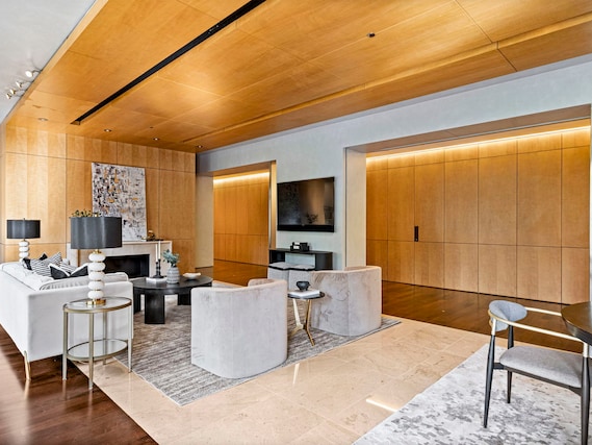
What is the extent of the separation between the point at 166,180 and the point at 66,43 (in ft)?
16.9

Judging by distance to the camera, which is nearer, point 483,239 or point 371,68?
point 371,68

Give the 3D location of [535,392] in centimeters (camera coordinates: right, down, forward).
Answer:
(193, 137, 300)

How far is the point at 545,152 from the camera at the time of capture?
619 cm

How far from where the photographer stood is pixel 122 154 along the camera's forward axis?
818 centimetres

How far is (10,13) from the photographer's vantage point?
3397 millimetres

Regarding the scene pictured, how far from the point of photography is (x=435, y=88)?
4.77 m

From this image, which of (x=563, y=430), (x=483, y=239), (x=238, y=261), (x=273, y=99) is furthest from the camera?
(x=238, y=261)

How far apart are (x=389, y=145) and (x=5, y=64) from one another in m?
5.54

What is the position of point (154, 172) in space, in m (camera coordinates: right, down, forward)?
(-3.35, -1.18, 8.66)

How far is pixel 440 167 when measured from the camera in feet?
24.5

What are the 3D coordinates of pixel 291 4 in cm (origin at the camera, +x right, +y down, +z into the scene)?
(-3, -171, 290)

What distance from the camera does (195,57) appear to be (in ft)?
12.7

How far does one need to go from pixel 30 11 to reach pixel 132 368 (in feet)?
11.2

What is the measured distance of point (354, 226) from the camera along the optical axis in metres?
6.81

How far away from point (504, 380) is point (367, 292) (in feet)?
5.52

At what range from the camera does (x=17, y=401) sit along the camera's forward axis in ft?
9.01

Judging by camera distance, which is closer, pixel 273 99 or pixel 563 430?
pixel 563 430

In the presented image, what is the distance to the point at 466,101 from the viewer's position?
5.00 meters

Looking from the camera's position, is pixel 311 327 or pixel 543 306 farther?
pixel 543 306

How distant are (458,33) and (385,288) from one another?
5202 mm

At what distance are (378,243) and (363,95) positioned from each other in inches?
166

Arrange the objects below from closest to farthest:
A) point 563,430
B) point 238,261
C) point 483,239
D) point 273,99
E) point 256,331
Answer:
point 563,430
point 256,331
point 273,99
point 483,239
point 238,261
